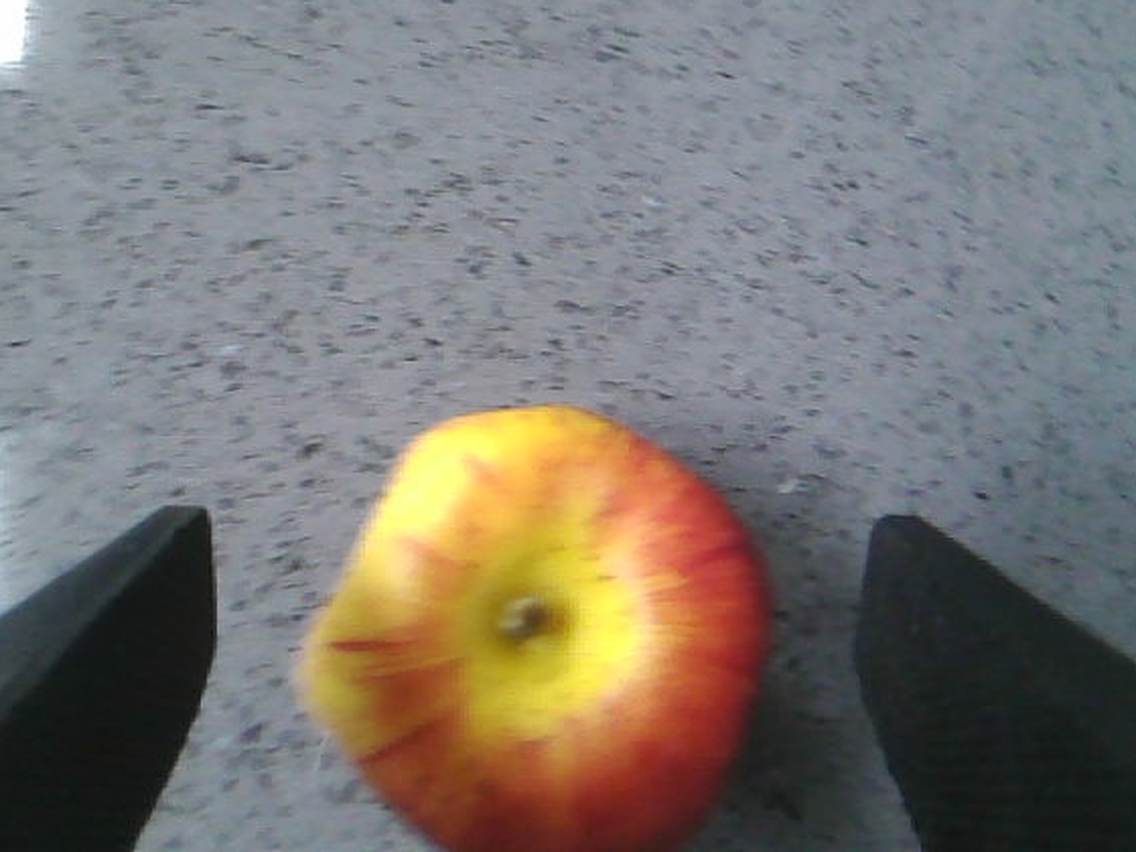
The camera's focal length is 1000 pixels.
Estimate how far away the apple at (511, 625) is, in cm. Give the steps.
True size ≈ 5.8 cm
Opposite edges: (358, 544), (737, 746)
Size in pixels = √((737 - 358)² + (746 - 544)²) = 429 px
Distance = focal length × true size / size in pixels = 1000 × 5.8 / 429 = 13.5 cm
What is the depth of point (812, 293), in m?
0.223
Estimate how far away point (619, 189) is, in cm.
23.0
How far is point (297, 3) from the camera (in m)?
0.244
